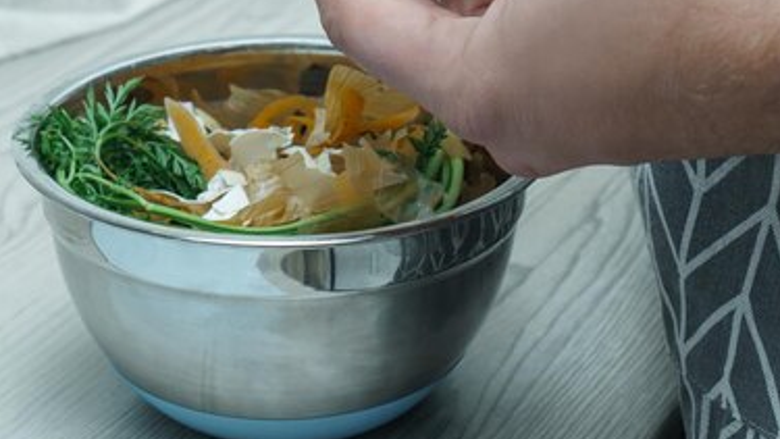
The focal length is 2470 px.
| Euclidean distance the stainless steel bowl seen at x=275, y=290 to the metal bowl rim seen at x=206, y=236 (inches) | 1 |
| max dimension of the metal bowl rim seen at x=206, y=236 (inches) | 7 |
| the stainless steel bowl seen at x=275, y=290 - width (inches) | 6 |
